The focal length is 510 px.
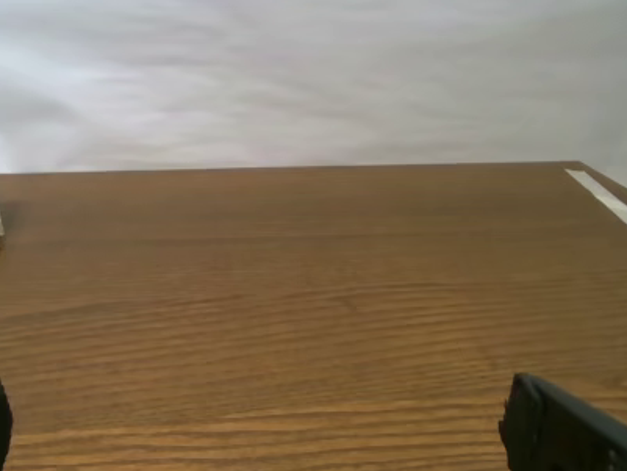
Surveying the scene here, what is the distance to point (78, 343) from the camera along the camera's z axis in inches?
13.56

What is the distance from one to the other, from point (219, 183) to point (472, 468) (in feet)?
1.324

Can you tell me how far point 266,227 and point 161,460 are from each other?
277mm

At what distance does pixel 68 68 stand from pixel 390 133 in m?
0.391

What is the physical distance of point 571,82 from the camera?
0.702 m

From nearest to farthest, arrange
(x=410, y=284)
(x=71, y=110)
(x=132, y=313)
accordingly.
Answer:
(x=132, y=313) < (x=410, y=284) < (x=71, y=110)

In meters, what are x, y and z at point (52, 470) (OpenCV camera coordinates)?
(-0.142, 0.128, 0.259)

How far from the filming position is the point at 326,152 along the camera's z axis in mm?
659

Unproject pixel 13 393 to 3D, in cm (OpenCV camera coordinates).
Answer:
(-5.6, 2.9, 8.8)

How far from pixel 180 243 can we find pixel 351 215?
0.188 m

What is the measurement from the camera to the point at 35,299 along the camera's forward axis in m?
0.378

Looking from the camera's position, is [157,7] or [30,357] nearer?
[30,357]

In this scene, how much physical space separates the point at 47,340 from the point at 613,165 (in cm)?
78.9

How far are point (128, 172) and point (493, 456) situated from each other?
0.477 m

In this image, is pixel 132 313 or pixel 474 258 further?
pixel 474 258

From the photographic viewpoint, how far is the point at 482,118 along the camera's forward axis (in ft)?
2.279

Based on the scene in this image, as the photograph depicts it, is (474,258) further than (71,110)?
No

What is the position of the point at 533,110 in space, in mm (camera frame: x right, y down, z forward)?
(287, -164, 709)

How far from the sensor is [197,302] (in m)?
0.398

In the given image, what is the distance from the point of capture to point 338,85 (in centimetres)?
61.8

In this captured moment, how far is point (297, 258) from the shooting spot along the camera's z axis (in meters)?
0.472

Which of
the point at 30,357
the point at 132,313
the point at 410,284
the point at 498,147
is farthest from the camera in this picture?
the point at 498,147

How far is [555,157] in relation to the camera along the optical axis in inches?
29.91
